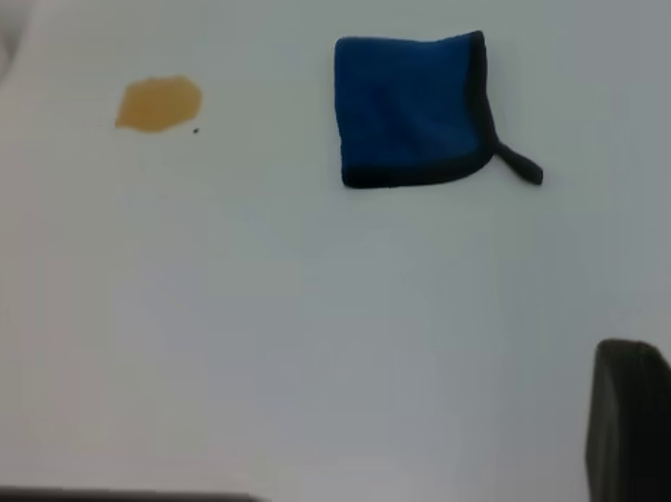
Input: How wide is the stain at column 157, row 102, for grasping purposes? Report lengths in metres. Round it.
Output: about 0.06 m
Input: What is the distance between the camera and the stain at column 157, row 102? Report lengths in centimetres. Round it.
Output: about 62 cm
